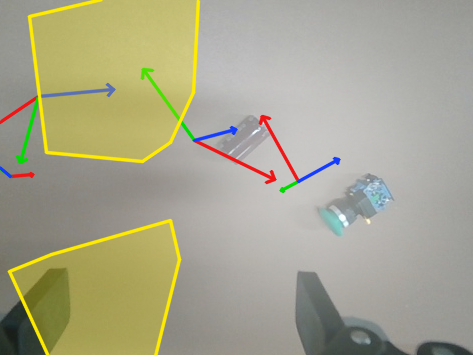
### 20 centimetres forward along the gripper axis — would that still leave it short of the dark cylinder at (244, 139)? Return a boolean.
true

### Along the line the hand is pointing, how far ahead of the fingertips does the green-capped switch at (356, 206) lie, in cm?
Ignoring sideways offset, the green-capped switch at (356, 206) is ahead of the fingertips along the gripper's axis by 27.5 centimetres.

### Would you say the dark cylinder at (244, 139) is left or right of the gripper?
The dark cylinder at (244, 139) lies to the gripper's right.

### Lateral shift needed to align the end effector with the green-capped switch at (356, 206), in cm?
Taken left-right from the claw, the green-capped switch at (356, 206) is located 18.0 centimetres to the right.

